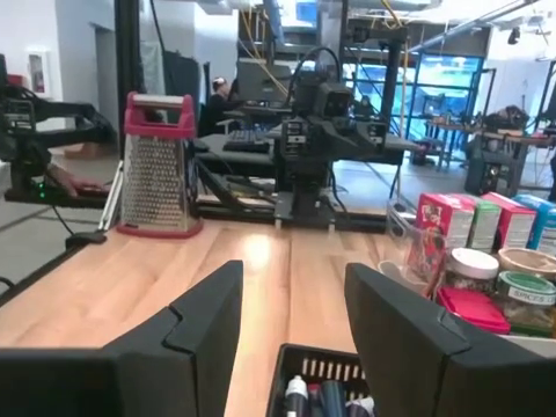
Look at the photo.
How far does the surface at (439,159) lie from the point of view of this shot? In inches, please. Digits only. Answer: 208.1
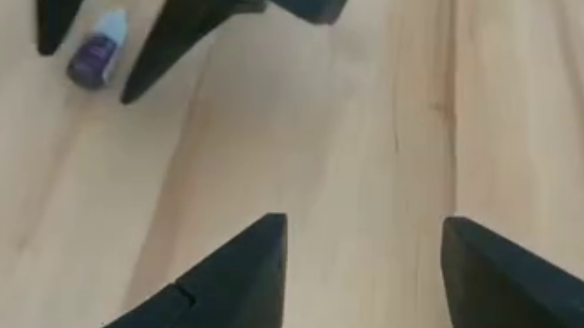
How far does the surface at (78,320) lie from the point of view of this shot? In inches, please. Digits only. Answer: 9.2
